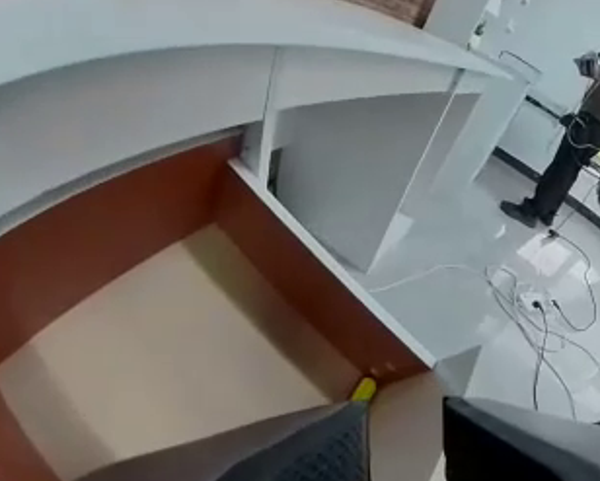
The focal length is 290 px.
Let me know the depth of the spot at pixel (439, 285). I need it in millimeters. 1072 mm
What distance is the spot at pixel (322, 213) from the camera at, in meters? 1.044 m
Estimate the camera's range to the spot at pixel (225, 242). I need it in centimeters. 35.6 cm
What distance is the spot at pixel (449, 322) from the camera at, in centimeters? 95.0 cm
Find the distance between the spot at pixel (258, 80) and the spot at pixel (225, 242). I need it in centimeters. 18.8 cm
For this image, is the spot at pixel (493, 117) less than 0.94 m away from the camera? Nope
